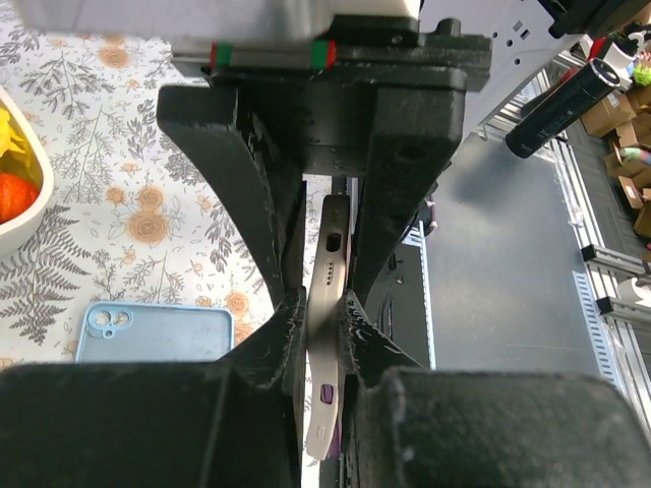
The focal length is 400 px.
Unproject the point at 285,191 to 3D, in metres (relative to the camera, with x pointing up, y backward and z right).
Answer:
(0.020, -0.144, -0.015)

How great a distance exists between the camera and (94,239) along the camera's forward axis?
44.6 centimetres

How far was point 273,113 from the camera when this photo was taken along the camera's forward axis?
0.112 metres

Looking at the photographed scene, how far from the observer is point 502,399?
32 millimetres

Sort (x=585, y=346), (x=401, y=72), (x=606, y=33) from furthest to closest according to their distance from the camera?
(x=585, y=346) > (x=606, y=33) > (x=401, y=72)

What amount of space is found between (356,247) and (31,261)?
1.378 ft

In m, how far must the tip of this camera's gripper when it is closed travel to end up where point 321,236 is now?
0.024

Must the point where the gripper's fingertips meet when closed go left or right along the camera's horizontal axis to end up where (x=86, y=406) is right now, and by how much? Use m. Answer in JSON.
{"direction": "left", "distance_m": 0.018}

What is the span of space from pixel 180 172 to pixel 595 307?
752 mm

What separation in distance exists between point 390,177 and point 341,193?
2.39 inches

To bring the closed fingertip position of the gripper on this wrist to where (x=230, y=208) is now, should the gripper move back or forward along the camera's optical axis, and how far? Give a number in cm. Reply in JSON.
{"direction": "back", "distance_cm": 1.8}

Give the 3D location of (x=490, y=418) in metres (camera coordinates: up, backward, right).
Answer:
(-0.014, -0.031, 0.013)

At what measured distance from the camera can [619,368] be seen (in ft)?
2.233

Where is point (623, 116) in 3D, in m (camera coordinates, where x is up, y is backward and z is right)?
(0.921, -2.747, 2.075)

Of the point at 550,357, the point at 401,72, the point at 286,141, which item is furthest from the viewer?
the point at 550,357

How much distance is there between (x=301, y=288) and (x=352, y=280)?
1.9cm

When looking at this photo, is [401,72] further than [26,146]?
No

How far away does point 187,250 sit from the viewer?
1.579 feet

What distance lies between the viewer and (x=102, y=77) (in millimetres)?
543

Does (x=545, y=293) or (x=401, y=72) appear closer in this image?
(x=401, y=72)

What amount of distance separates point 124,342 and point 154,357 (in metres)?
0.034

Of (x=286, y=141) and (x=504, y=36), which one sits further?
(x=504, y=36)

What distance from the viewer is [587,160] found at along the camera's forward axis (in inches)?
105.14

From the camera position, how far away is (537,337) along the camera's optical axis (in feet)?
2.087

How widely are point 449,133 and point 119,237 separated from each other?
45.5 cm

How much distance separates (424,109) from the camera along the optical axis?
90mm

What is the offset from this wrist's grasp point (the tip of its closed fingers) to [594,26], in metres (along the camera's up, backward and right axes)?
(0.202, -0.175, 0.223)
